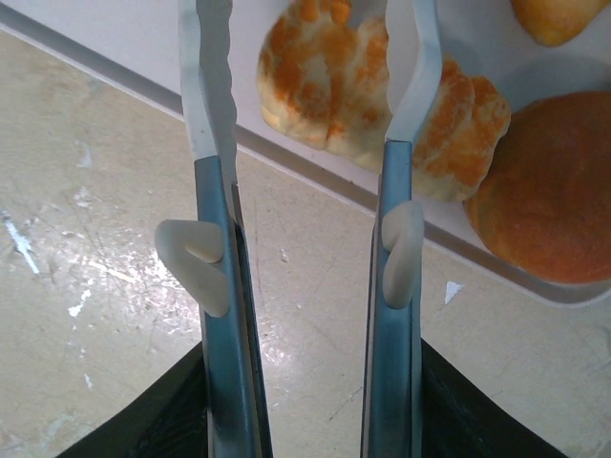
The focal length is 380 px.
Question: Which is farther away in this picture, the surface at 331,236 or the croissant at 325,95?
[a] the surface at 331,236
[b] the croissant at 325,95
Answer: [a] the surface at 331,236

Question: Does the surface at 211,400 lie farther from the camera than the surface at 446,28?
[a] No
[b] Yes
Answer: [a] No

Question: Estimate the distance between the camera and the surface at 568,359.
[a] 224 millimetres
[b] 440 millimetres
[c] 1690 millimetres
[d] 862 millimetres
Answer: [a] 224 millimetres

Question: Is the distance from the camera to the surface at 592,196 greater than the distance to the surface at 69,406?
[a] Yes
[b] No
Answer: [b] No

Question: need distance the surface at 592,196 to the croissant at 325,95
[a] 183 millimetres
[b] 52 millimetres
[c] 79 millimetres
[d] 120 millimetres
Answer: [d] 120 millimetres

